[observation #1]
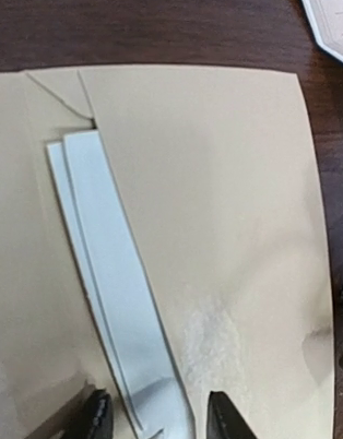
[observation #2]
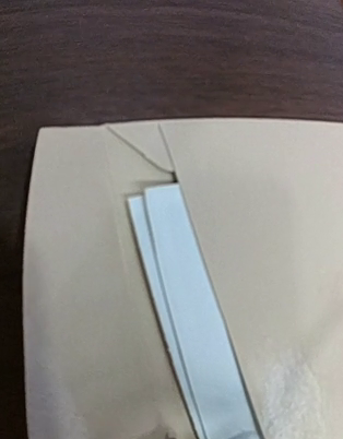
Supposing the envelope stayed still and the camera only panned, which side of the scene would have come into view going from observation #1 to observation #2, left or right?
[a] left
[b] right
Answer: [a] left
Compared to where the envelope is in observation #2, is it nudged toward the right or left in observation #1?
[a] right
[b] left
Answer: [b] left
